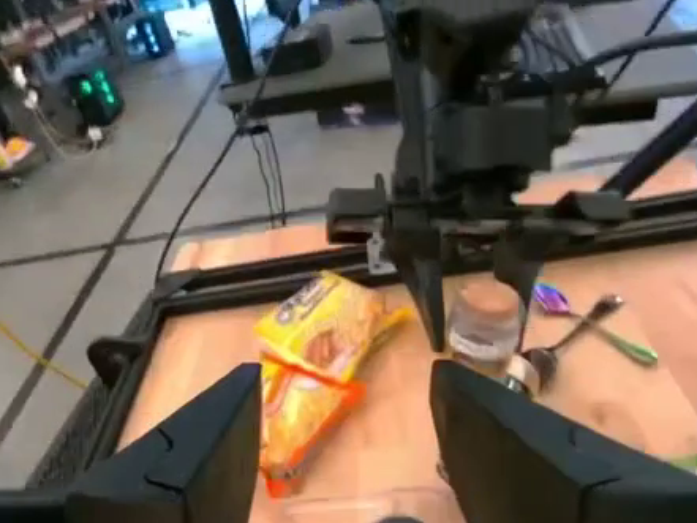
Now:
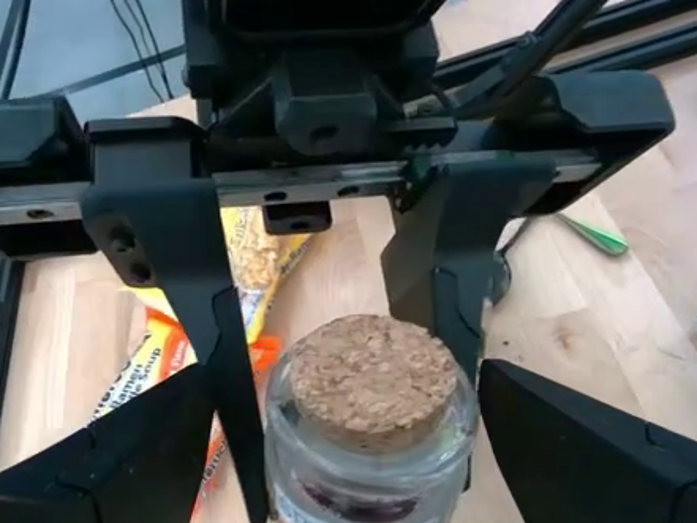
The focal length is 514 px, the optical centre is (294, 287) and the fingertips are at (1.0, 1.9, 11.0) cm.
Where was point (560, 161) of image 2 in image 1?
[574, 224]
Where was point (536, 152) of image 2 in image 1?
[565, 219]
